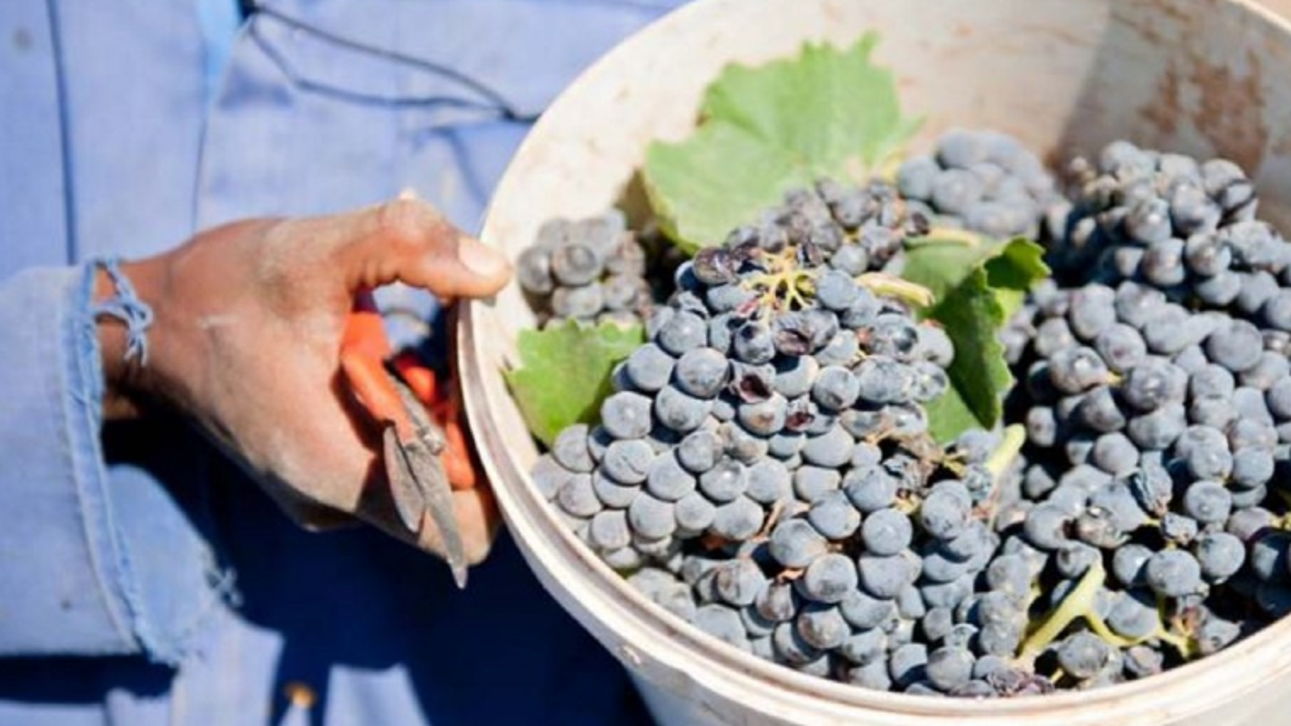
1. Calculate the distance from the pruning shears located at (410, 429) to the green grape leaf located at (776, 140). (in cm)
18.7
